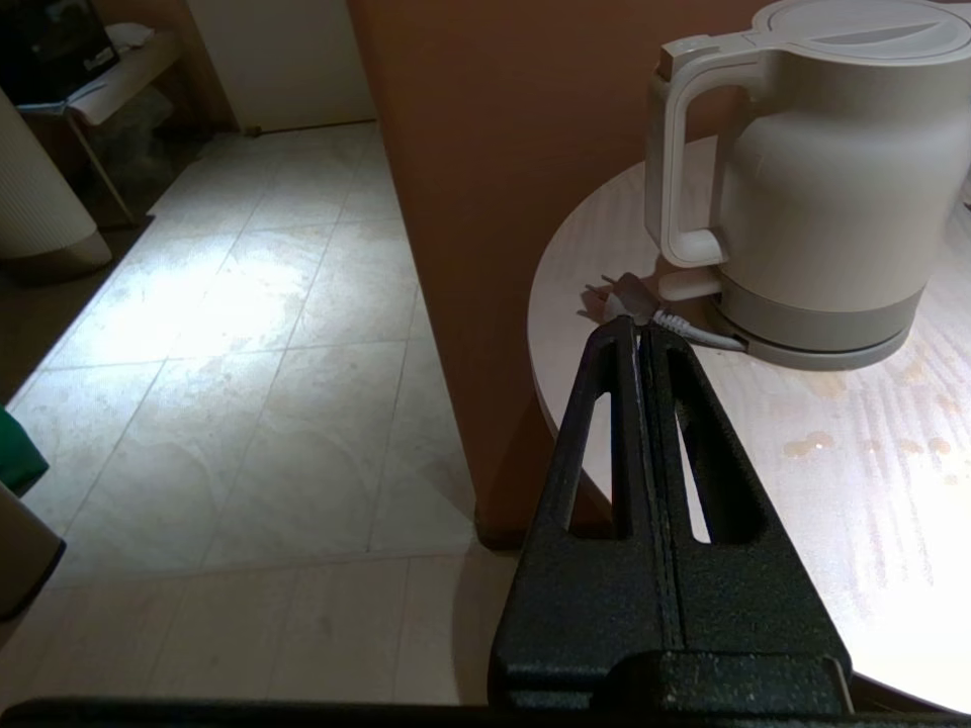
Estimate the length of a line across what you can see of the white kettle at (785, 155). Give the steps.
Actual size ≈ 18.1 cm
Opposite edges: (650, 118), (954, 203)
Size in pixels = √((954 - 650)² + (203 - 118)²) = 316 px
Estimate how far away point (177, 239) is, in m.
2.204
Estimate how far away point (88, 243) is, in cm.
205.4
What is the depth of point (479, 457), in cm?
110.6
